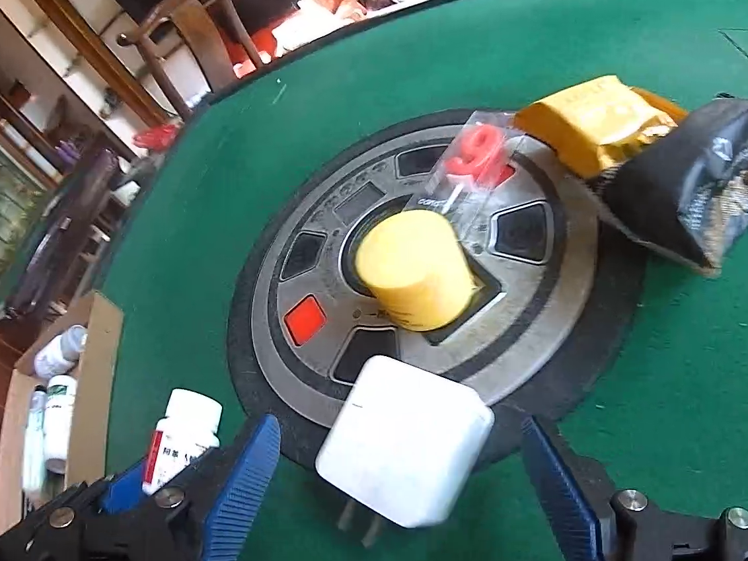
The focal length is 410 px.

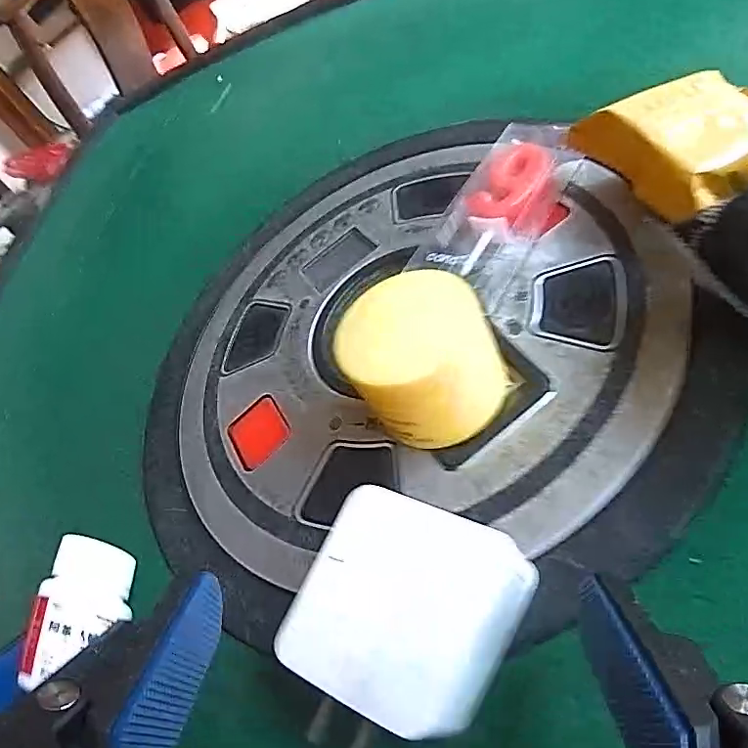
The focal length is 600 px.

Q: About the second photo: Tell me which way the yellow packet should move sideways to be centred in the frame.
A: left
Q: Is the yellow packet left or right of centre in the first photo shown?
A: right
